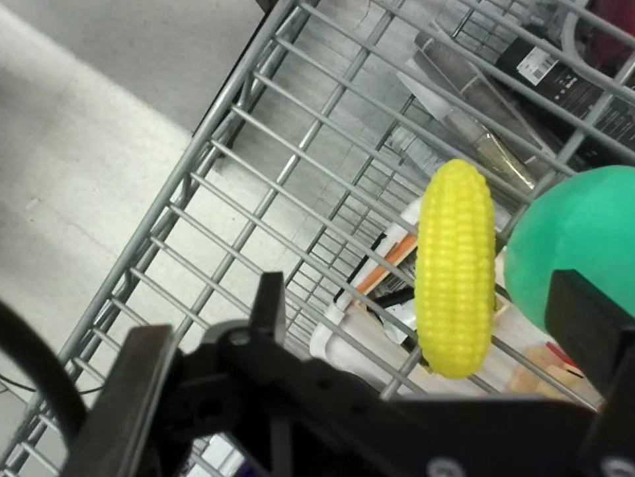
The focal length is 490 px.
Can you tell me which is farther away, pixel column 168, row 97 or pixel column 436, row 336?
Pixel column 168, row 97
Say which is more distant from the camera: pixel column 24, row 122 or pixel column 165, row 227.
Pixel column 24, row 122
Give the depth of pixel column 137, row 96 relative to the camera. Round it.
104 cm
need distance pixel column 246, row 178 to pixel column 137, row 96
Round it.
29 cm
